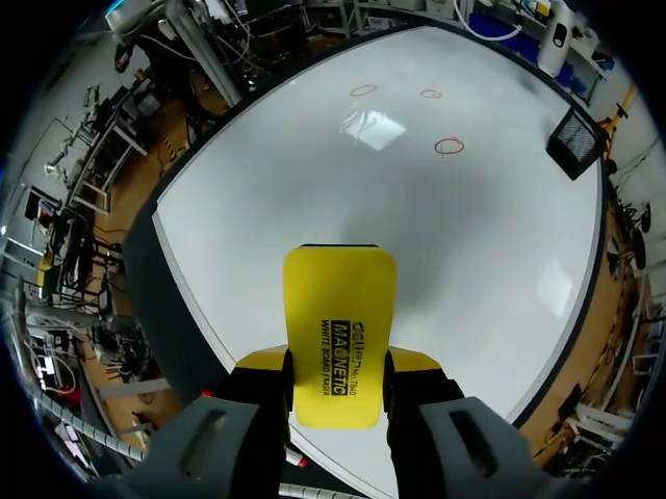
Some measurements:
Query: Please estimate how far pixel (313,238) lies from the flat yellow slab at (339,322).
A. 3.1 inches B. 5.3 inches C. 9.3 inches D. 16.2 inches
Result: B.
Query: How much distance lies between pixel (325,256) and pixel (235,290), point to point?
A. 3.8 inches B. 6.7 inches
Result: B.
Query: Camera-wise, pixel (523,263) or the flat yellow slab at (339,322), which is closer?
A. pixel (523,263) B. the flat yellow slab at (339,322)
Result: B.
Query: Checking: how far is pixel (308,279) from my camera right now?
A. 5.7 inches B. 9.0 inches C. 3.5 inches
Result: C.
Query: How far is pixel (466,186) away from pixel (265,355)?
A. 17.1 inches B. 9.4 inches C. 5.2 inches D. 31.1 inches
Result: B.
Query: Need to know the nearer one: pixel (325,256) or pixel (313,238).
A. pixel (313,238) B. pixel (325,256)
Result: B.
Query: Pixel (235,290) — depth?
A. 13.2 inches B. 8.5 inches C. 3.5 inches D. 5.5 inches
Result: B.
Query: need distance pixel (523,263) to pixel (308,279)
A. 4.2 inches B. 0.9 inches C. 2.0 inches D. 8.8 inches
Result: D.
